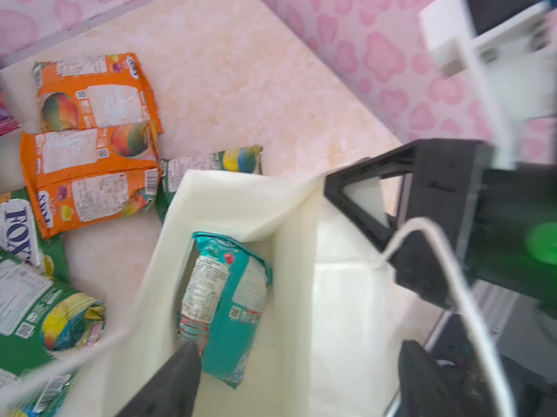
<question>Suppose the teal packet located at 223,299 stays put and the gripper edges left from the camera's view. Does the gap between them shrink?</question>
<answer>yes</answer>
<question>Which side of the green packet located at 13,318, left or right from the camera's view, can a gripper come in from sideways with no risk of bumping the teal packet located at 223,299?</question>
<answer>left</answer>
